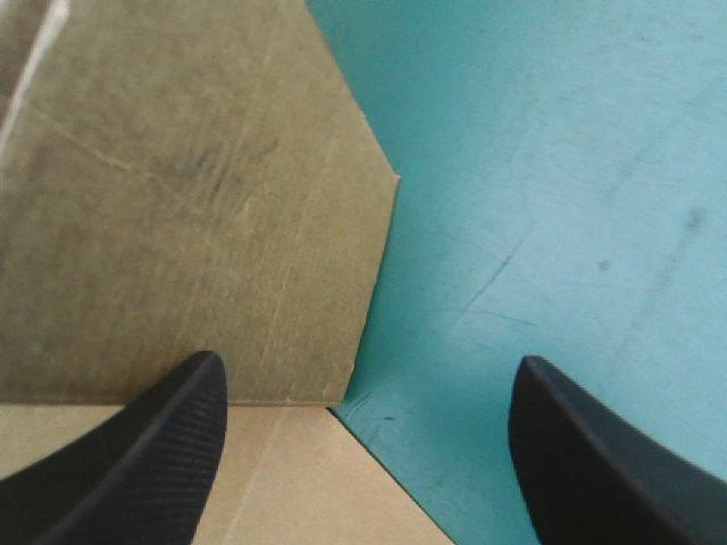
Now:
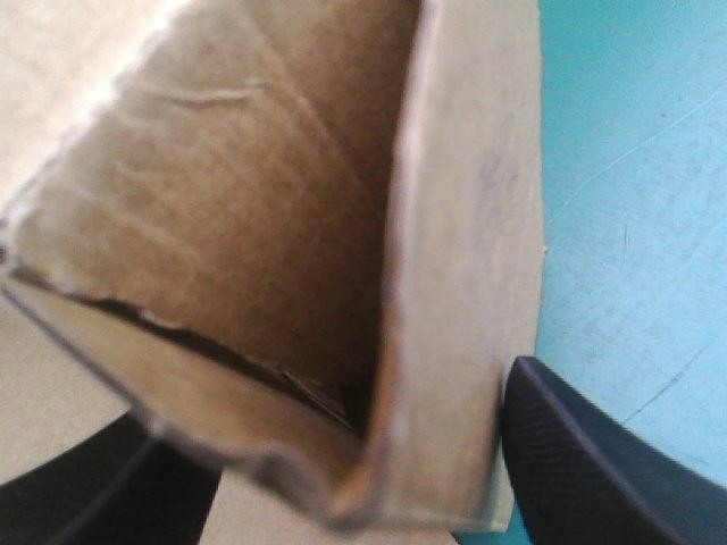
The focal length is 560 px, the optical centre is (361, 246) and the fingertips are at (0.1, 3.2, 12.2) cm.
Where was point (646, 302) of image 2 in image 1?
[480, 202]
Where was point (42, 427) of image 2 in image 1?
out of view
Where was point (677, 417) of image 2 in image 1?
[509, 291]
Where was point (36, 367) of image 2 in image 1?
out of view
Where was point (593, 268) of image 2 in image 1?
[437, 180]
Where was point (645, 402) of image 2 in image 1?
[485, 283]
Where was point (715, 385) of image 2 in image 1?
[535, 262]
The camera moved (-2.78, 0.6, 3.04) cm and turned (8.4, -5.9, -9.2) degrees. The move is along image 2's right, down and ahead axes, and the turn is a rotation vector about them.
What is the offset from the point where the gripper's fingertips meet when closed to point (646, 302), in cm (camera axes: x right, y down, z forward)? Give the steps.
Match in image 1: (480, 202)
Lens distortion: small
With the camera's turn undone = (480, 202) rotated by (-8.4, 5.9, 9.2) degrees = (541, 309)
Disparity in x = 541 − 646 = -105 px
Pixels from centre = 541 − 361 = 180 px
Depth = (focal length × move right − pixels from centre × move ahead) ÷ disparity = (560 × (-2.78) − 180 × 3.04) ÷ (-105) = (-1556.8 − 547.2) ÷ (-105) = -2104 ÷ (-105) = 20.0 cm
Right of the camera = (x − centre x) × depth ÷ focal length = (646 − 361) × 20.0 ÷ 560 = 10.2 cm
Down from the camera = (y − centre y) × depth ÷ focal length = (302 − 246) × 20.0 ÷ 560 = 2.0 cm
From the fingertips = (right, down, depth) − fingertips = (10.2, 2.0, 20.0) − (0.1, 3.2, 12.2) = (10.1, -1.2, 7.8) cm
Between the fingers? no
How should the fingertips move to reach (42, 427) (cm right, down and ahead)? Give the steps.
Match in image 1: out of view, so can't triangulate
Estimated depth ≈ 26.5 cm
Right of the camera ≈ -14.9 cm
Down from the camera ≈ 8.5 cm
From the fingertips = (right, down, depth) − fingertips = (-14.9, 8.5, 26.5) − (0.1, 3.2, 12.2) = (-15.0, 5.3, 14.3) cm
Between the fingers? no
